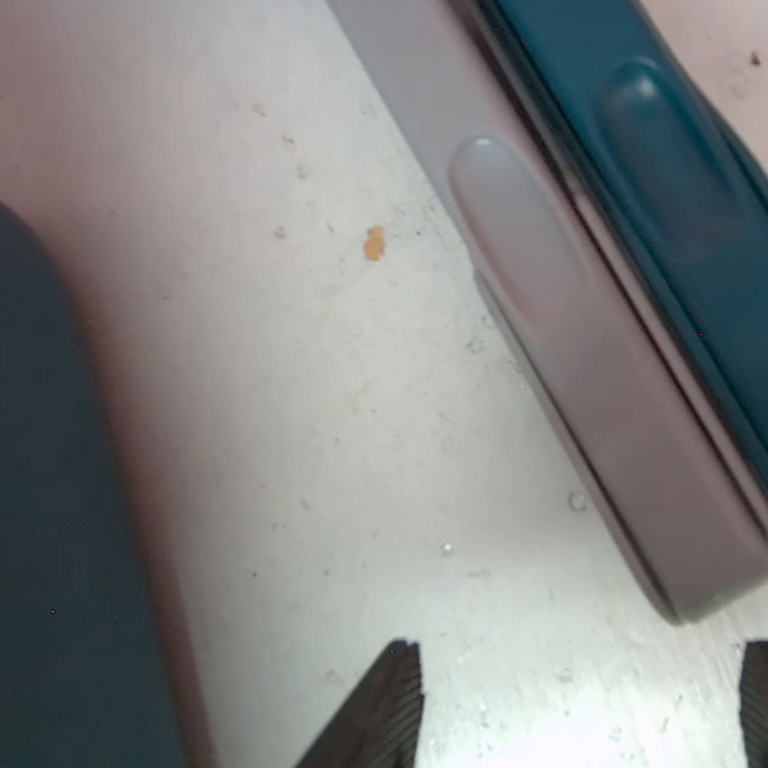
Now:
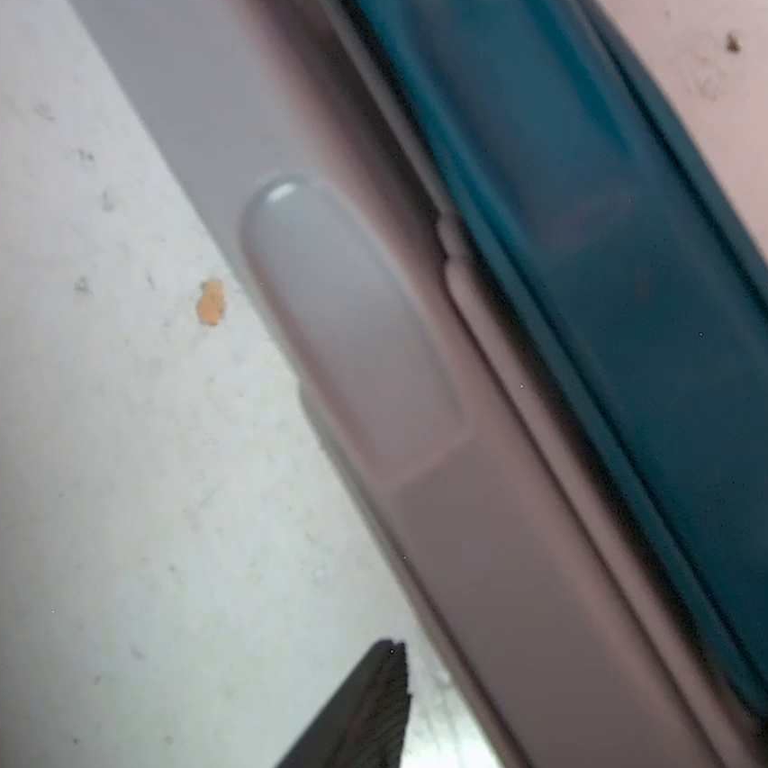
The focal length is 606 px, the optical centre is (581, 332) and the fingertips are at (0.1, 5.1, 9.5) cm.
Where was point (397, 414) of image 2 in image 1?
[544, 284]
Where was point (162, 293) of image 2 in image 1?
[339, 237]
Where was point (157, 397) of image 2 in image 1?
[331, 313]
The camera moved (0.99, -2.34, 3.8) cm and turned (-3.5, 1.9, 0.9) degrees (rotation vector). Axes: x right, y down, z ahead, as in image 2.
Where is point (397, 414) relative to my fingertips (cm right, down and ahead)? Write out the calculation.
Match in image 1: (544, 284)
Lens distortion: small
Without the rotation = (544, 284) rotated by (3.5, -1.9, -0.9) degrees = (522, 247)
Parallax in y = 247 − 414 = -167 px
Pixels from centre = 247 − 332 = -85 px
Depth = (focal length × move down − pixels from centre × move ahead) / parallax = (606 × (-2.34) − (-85) × 3.8) / (-167) = (-1418.04 − (-323)) / (-167) = -1095.04 / (-167) = 6.6 cm
Right of the camera = (x − centre x) × depth / focal length = (397 − 581) × 6.6 / 606 = -2.0 cm
Down from the camera = (y − centre y) × depth / focal length = (414 − 332) × 6.6 / 606 = 0.9 cm
Offset = (right, down, depth) − fingertips = (-2.0, 0.9, 6.6) − (0.1, 5.1, 9.5) = (-2.1, -4.2, -2.9) cm
Would closing now pinch that exact spot? no
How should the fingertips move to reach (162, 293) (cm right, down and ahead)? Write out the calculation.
Match in image 1: (339, 237)
Lens distortion: small
Without the rotation = (339, 237) rotated by (3.5, -1.9, -0.9) degrees = (311, 201)
Parallax in x = 311 − 162 = 149 px
Pixels from centre = 311 − 581 = -270 px
Depth = (focal length × move right − pixels from centre × move ahead) / parallax = (606 × 0.99 − (-270) × 3.8) / 149 = (599.94 − (-1026)) / 149 = 1625.94 / 149 = 10.9 cm
Right of the camera = (x − centre x) × depth / focal length = (162 − 581) × 10.9 / 606 = -7.5 cm
Down from the camera = (y − centre y) × depth / focal length = (293 − 332) × 10.9 / 606 = -0.7 cm
Offset = (right, down, depth) − fingertips = (-7.5, -0.7, 10.9) − (0.1, 5.1, 9.5) = (-7.6, -5.8, 1.4) cm
Would closing now pinch that exact spot? no
